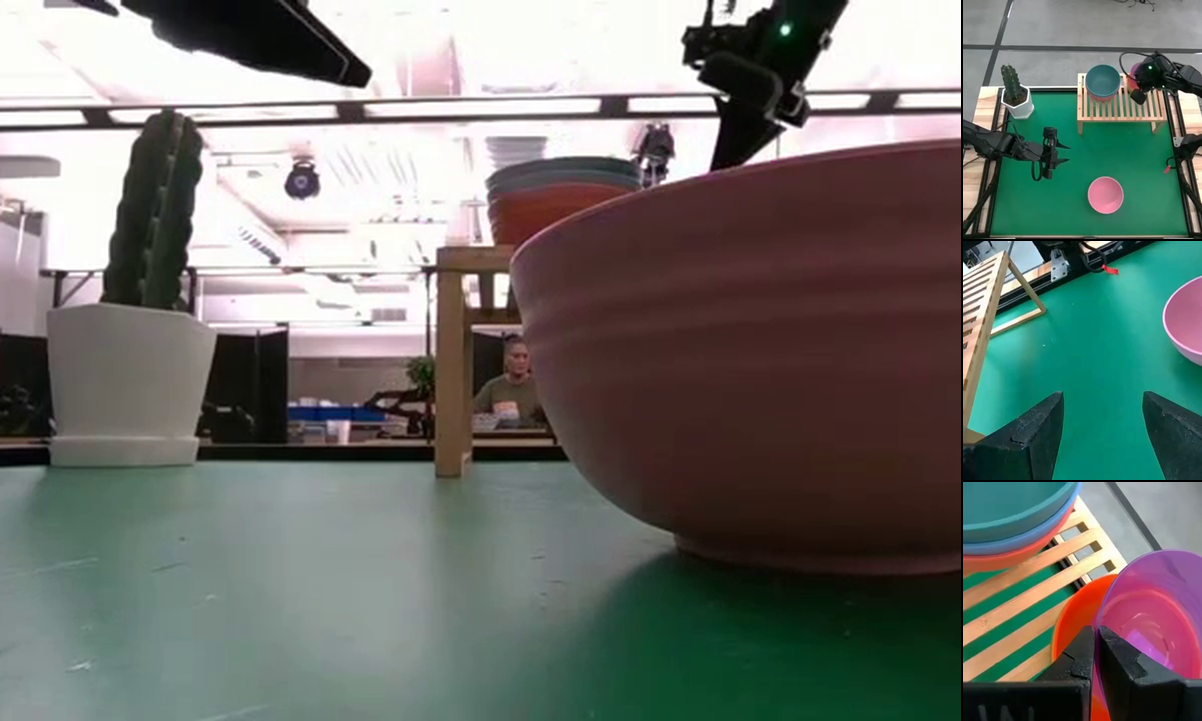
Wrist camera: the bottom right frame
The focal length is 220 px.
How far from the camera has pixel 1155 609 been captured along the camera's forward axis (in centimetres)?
16.5

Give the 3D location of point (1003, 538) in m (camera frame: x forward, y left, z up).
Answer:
(0.126, 0.047, 0.037)

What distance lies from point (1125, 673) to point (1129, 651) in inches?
0.52

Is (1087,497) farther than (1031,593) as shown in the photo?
Yes

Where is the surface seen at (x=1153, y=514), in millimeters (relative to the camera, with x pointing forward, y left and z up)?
(1715, -553, 679)

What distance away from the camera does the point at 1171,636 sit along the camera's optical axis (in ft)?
0.549

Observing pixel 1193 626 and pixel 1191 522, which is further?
pixel 1191 522

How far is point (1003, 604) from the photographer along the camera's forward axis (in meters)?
0.193

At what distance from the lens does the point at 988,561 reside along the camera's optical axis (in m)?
0.134

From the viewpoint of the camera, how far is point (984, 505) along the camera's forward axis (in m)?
0.180

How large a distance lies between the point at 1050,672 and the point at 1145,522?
178.7 cm

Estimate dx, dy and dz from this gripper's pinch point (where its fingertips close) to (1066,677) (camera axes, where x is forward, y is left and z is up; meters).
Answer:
(-0.049, 0.012, -0.002)

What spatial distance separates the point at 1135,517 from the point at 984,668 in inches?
66.97

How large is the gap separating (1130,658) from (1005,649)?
13.8cm

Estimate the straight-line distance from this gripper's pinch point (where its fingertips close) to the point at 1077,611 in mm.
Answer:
68

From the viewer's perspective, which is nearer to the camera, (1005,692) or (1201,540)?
(1005,692)

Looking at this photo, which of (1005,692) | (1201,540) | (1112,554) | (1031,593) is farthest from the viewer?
(1201,540)

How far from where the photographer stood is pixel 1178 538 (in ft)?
5.635

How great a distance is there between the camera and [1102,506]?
159.5 cm

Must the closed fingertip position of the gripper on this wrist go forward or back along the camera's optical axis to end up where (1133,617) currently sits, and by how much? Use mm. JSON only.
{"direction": "forward", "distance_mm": 51}

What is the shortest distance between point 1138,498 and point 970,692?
1932 millimetres

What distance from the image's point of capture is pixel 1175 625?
0.167 metres

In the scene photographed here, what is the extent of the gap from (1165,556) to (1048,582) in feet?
0.368

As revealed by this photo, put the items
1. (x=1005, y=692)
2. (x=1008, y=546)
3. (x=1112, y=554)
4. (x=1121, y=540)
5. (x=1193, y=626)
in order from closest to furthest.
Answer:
(x=1005, y=692) < (x=1008, y=546) < (x=1193, y=626) < (x=1112, y=554) < (x=1121, y=540)

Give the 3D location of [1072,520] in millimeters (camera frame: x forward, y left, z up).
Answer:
(246, 12, 91)

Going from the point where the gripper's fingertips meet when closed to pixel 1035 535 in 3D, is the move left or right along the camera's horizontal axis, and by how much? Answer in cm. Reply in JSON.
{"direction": "left", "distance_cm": 3.8}

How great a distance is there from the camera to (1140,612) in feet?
0.533
